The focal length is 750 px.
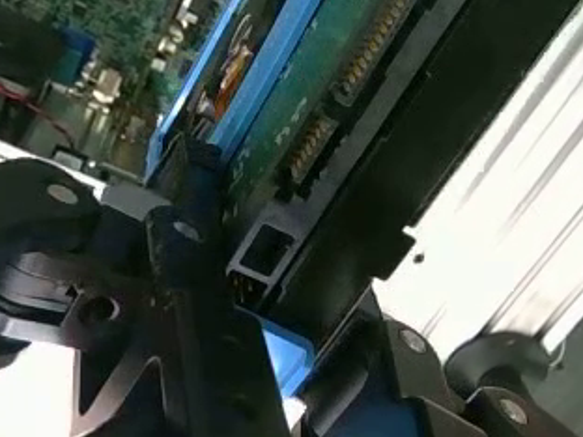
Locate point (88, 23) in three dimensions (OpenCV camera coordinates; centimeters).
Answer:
(-11.7, -11.2, 42.2)

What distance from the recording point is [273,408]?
8.3 centimetres

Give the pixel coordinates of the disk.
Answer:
[367, 58]

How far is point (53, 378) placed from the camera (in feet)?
1.836

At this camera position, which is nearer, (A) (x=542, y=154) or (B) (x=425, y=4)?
(B) (x=425, y=4)

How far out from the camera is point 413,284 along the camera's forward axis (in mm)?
548

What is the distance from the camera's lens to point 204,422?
75mm

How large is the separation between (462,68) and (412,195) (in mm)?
21

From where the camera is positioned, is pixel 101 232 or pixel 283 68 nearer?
pixel 101 232

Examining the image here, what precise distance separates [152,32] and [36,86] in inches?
5.11

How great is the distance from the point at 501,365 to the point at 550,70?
22.2 centimetres

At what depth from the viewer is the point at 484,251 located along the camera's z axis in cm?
53.9

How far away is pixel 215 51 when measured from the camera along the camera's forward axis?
192mm

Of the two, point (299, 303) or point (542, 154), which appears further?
point (542, 154)

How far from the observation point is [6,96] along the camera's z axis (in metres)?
0.299

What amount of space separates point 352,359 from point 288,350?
0.011m

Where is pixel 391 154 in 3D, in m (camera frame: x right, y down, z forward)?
(0.015, -0.010, 0.117)

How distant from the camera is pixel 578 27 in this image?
18.56 inches
